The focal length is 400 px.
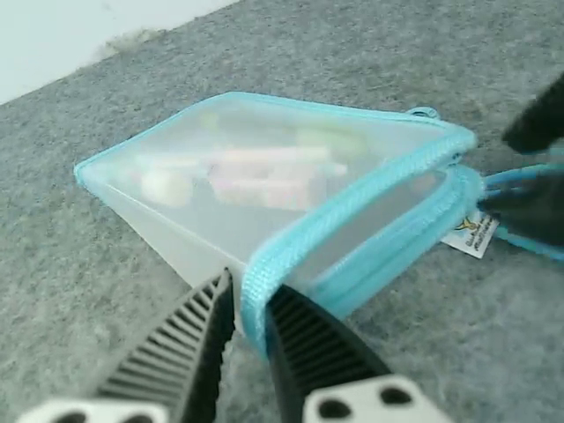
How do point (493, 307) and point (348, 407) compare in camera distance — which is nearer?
point (348, 407)

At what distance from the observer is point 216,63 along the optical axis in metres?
0.326

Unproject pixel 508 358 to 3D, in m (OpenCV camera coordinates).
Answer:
(0.087, 0.055, 0.153)

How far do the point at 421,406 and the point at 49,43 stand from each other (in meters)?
0.409

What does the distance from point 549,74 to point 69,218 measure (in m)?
0.297

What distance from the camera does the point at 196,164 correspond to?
0.220m

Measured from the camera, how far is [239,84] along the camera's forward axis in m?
0.303

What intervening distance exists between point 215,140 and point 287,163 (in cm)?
5.6

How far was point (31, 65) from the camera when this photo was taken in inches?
14.03

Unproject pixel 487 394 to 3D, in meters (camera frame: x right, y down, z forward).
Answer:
(0.077, 0.067, 0.148)

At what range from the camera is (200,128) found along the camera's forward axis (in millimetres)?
250

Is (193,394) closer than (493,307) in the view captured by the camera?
Yes

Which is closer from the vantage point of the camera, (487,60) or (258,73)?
(487,60)

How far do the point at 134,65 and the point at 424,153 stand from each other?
29.7 cm

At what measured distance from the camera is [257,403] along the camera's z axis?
16.4 centimetres

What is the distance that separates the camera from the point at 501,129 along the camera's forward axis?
21.1 centimetres

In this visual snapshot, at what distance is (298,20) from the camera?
33.3 cm
